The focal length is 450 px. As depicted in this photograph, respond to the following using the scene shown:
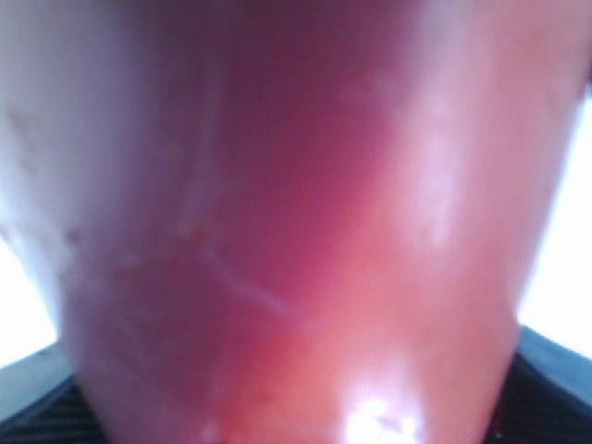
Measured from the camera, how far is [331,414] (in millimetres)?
54

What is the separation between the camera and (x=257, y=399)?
61 mm

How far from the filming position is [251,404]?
6.2 cm
